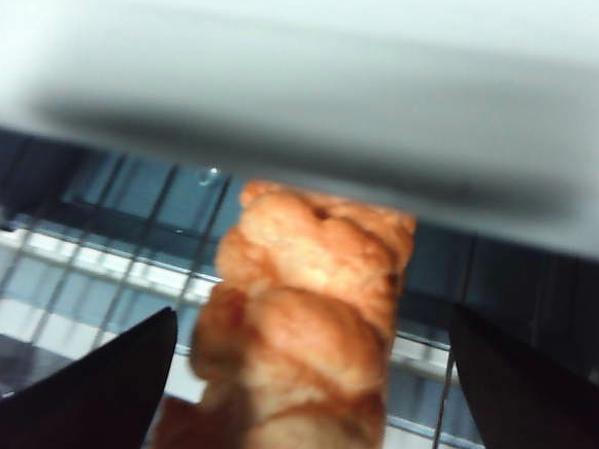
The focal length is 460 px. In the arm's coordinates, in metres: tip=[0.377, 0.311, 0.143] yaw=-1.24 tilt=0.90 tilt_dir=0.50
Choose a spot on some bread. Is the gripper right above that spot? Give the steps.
Bread: at (294, 335)
Going straight down, the gripper lands at: (316, 321)
Error right in the picture: about -0.003 m
Error up in the picture: about -0.008 m
Picture right, in the arm's axes = (cos(yaw), sin(yaw)) = (cos(-1.24), sin(-1.24)) = (0.325, -0.946)
Picture up, in the arm's axes = (-sin(yaw), cos(yaw)) = (0.946, 0.325)
Move = error right * picture right + error up * picture up = -0.003 * (0.325, -0.946) + (-0.008) * (0.946, 0.325) = (-0.009, 0.000) m
New position = tip + move = (0.377, 0.311) + (-0.009, 0.000) = (0.368, 0.311) m
Length of the move = sqrt((-0.009)^2 + 0.000^2) = 0.009 m
Lined up (within 0.02 m)? 0.009 < 0.02, so yes
